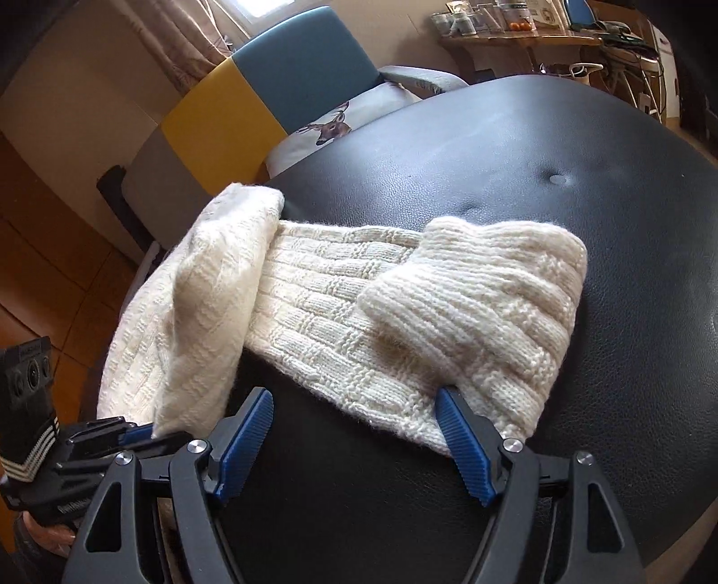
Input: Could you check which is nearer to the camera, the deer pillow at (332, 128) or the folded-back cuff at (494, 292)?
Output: folded-back cuff
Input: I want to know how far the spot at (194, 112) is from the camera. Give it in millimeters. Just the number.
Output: 645
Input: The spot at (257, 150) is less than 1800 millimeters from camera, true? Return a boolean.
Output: true
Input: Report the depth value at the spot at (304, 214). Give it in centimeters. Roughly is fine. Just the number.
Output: 28
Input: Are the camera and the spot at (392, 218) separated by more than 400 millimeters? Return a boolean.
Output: false
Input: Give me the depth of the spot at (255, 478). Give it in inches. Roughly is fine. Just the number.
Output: 6
